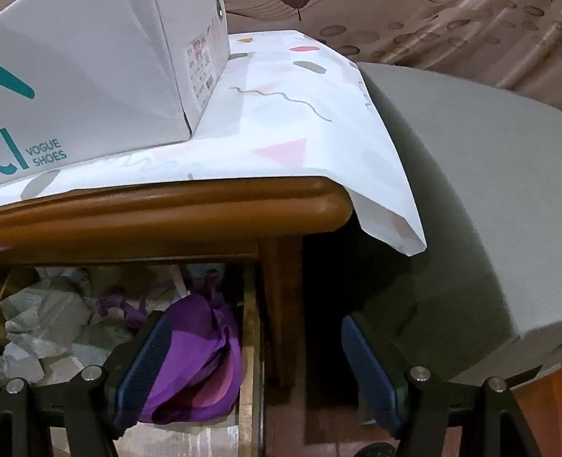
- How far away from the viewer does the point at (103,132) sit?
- 12.9 cm
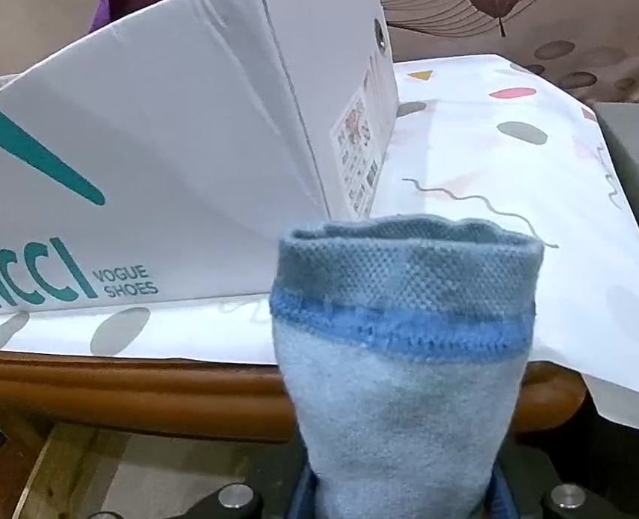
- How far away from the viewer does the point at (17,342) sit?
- 20.2 cm
